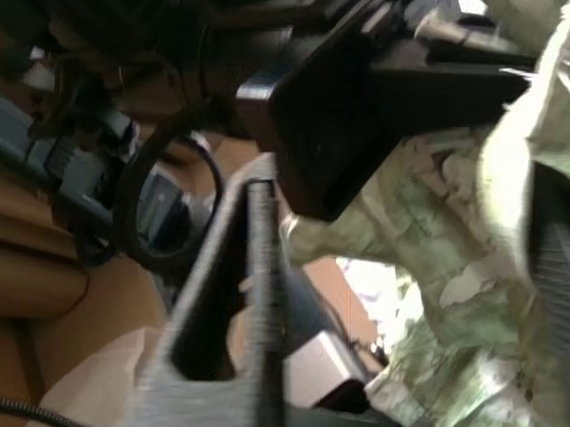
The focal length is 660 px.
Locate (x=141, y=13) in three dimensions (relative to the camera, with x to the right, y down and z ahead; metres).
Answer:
(-0.056, -0.079, 0.264)

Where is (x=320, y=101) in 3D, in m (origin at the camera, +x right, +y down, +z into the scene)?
(0.012, -0.037, 0.217)

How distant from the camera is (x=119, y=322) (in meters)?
1.733

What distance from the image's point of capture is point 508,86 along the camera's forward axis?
185 mm

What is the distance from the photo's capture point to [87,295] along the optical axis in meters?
1.846

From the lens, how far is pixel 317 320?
2.069ft

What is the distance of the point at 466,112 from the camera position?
0.203m

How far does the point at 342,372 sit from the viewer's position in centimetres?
59.1

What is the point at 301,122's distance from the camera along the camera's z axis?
0.213m

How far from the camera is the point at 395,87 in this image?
21.9cm

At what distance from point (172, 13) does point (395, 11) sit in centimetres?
9.1

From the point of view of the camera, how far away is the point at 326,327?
24.65 inches

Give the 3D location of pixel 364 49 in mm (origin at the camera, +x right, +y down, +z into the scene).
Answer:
(28, -57, 225)
